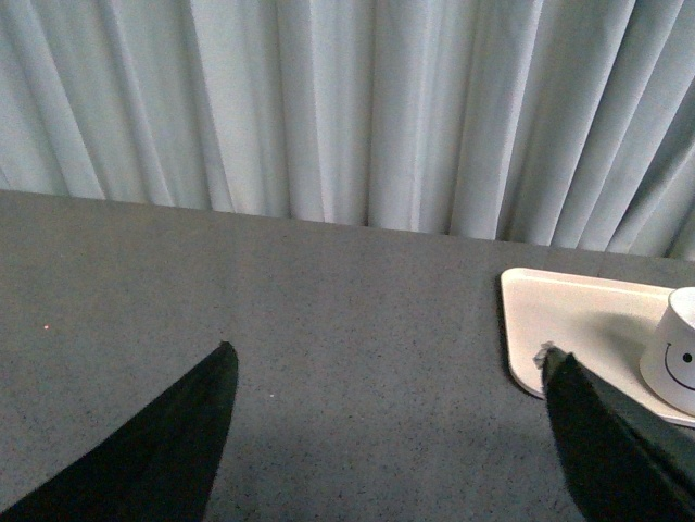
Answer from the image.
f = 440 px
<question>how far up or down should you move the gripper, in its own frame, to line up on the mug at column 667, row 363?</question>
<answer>down 19.9 cm</answer>
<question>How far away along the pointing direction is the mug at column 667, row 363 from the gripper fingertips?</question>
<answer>approx. 21.3 cm</answer>
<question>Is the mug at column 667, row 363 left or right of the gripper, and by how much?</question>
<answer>right 28.0 cm</answer>
